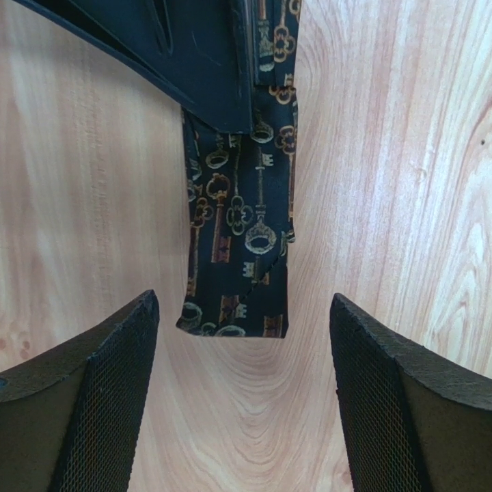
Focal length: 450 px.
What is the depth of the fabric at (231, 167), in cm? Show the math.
Physical size ≈ 3.9 cm
Edges: (186, 166), (294, 169)
Size in the image = √((294 − 186)² + (169 − 166)²) = 108 px
Depth = focal length × physical size / size in the image = 450 × 3.9 / 108 = 16.2 cm
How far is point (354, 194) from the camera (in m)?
0.172
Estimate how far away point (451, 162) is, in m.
0.168
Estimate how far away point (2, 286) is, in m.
0.184
